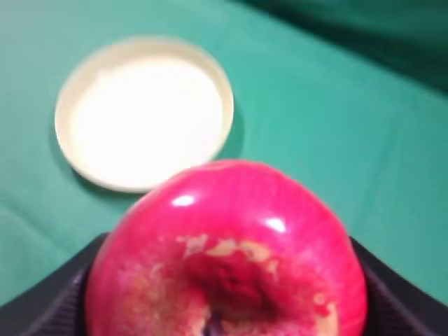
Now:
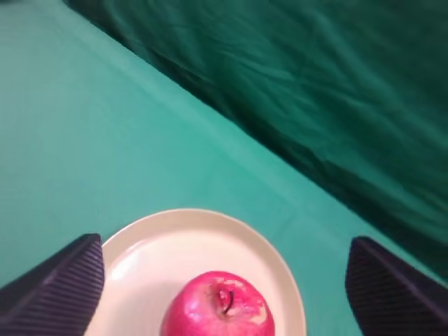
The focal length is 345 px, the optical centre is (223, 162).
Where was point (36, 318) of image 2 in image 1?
on the gripper
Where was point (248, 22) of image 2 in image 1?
out of view
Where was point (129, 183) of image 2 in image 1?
[85, 49]
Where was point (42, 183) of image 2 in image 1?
[17, 61]
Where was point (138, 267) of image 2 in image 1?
[104, 101]
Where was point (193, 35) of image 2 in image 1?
out of view
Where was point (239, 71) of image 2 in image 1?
out of view
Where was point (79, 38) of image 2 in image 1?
out of view
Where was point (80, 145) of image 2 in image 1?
[39, 29]
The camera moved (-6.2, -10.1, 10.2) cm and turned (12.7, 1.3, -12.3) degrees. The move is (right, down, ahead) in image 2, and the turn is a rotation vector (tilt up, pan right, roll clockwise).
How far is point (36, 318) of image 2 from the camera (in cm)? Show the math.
Same point in image 1: it moves with the camera, so can't triangulate
Depth ≈ 8.0 cm
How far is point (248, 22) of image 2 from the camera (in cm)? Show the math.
Same point in image 1: out of view, so can't triangulate
Depth ≈ 40.2 cm
